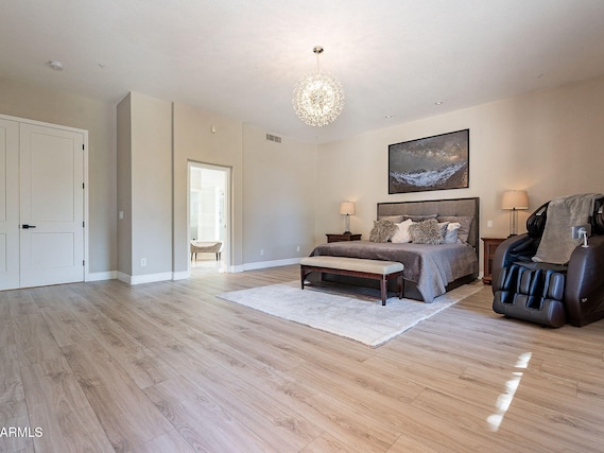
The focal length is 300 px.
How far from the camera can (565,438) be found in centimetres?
128

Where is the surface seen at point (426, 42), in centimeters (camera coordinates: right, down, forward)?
(135, -199, 325)

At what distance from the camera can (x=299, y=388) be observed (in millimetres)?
1722

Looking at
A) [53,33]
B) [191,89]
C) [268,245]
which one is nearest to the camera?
[53,33]

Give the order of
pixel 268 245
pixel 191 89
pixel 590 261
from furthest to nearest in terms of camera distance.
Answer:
pixel 268 245 → pixel 191 89 → pixel 590 261

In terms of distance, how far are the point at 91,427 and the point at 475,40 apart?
14.5 feet

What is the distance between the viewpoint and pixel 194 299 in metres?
3.82

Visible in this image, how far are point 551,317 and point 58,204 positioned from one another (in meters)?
6.41

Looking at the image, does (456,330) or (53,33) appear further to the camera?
(53,33)

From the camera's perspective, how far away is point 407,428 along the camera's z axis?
137cm

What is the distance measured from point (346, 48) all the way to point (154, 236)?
13.1 ft

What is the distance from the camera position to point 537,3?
2631mm

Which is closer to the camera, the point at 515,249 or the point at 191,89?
the point at 515,249

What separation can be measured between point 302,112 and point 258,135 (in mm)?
2996

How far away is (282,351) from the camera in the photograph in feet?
7.35

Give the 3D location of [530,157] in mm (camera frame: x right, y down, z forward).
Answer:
(3509, -1061, 4572)

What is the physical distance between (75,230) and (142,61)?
2914mm

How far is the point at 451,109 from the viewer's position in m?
5.24

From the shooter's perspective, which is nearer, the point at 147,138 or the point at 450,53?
the point at 450,53

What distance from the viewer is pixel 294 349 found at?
2.28 metres

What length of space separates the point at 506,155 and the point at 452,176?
33.8 inches

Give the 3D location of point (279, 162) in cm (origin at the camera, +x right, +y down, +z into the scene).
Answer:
(-51, -147, 693)

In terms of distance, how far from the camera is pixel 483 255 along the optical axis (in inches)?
194
